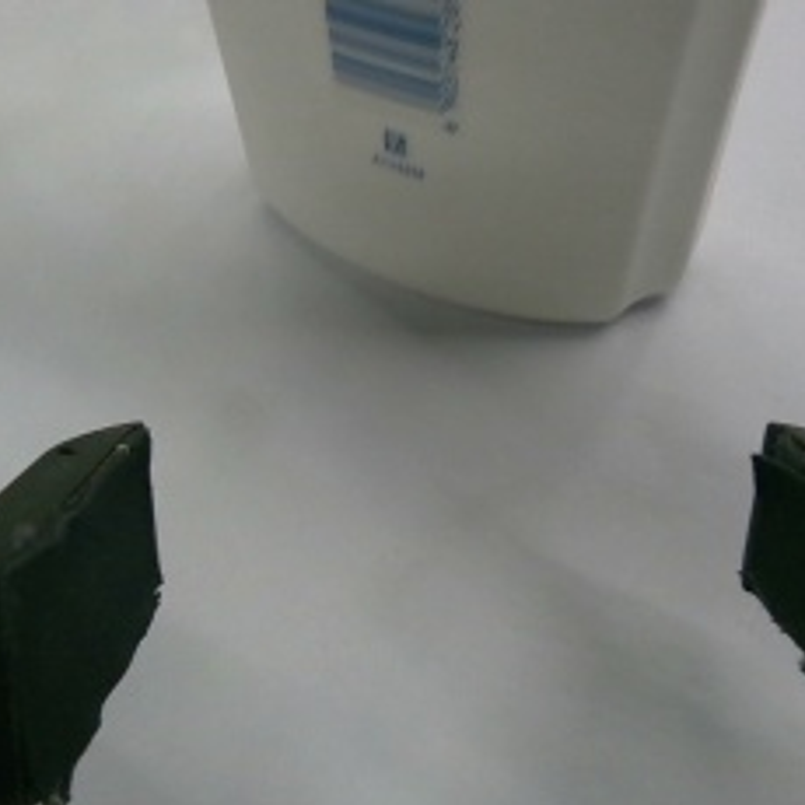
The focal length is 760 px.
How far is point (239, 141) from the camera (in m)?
0.19
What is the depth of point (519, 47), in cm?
10.9
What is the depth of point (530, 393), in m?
0.15
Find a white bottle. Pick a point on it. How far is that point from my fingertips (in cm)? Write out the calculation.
Where the fingertips would meet: at (443, 463), depth ≈ 11.2 cm
White bottle: at (498, 138), depth ≈ 12.3 cm
Ahead = object depth - fingertip depth = 12.3 - 11.2 = 1.1 cm
Right of the fingertips ≈ 1.0 cm
Down from the fingertips ≈ -5.2 cm
Straight-line distance = √(ahead² + right² + down²) = √(1.1² + 1.0² + (-5.2)²) = 5.4 cm
